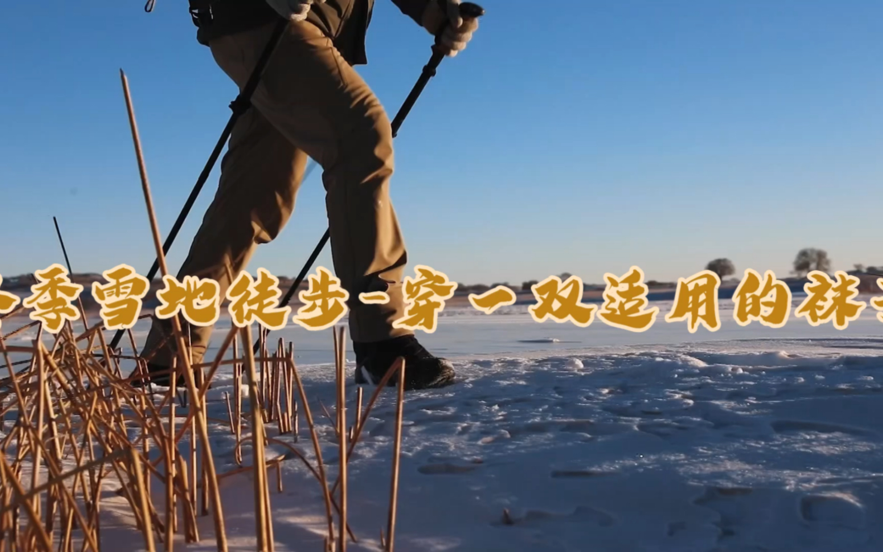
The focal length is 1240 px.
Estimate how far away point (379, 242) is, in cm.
301.4
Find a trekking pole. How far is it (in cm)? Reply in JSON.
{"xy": [214, 156], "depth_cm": 324.7}
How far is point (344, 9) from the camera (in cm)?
320.1
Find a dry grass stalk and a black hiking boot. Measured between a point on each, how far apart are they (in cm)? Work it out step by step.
Dry grass stalk: pixel (257, 450), depth ≈ 169.4 cm
Black hiking boot: pixel (413, 364), depth ≈ 294.7 cm
Gap across the image ≈ 18.7 cm
Depth gap = 294.7 - 169.4 = 125.3 cm
Distance = √(gap across the image² + depth gap²) = √(18.7² + 125.3²) = 126.7 cm
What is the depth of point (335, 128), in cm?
298.4
